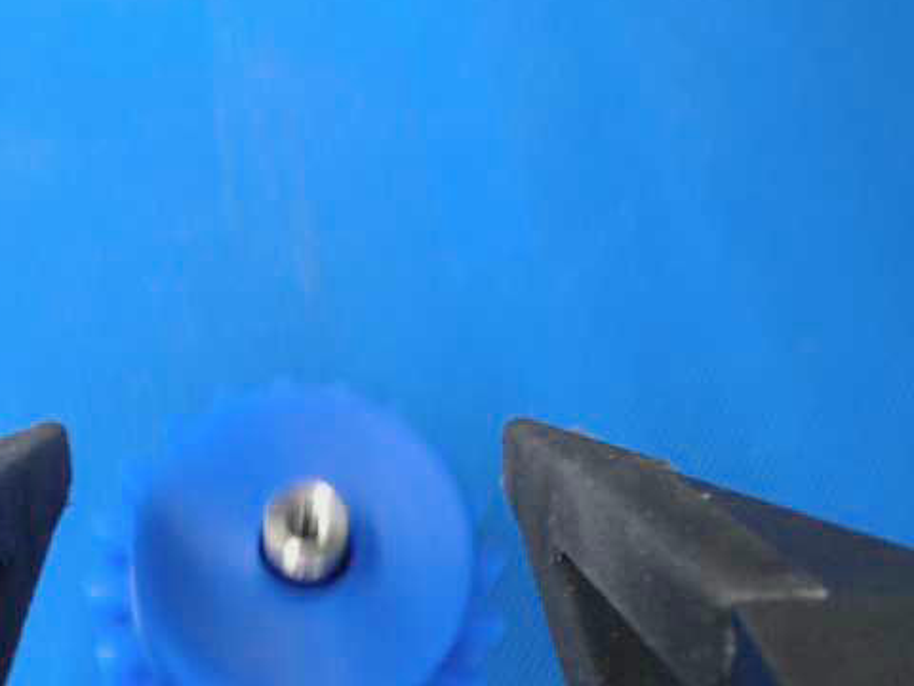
[request] At what distance from the camera does the small gear located at [298, 585] appear? [metres] Roughly is fine.
[reply] About 0.17 meters.
[request] Can the hand, opened 0.03 meters, get around the shaft located at [305, 528]?
[reply] Yes.
